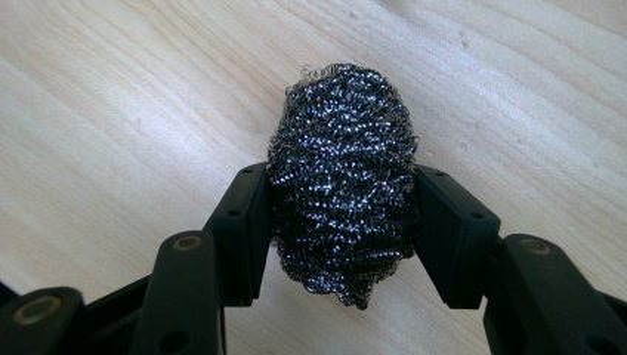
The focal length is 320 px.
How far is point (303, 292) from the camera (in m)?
0.145
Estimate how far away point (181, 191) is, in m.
0.145
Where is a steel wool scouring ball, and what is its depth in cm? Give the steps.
Position in the image: (342, 142)
Opposite edges: (271, 187), (415, 185)
Span in pixels = √((415 − 271)² + (187 − 185)²) = 144 px
Physical span ≈ 3.8 cm
Depth = focal length × physical span ÷ span in pixels = 320 × 3.8 ÷ 144 = 8.4 cm
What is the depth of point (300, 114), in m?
0.084
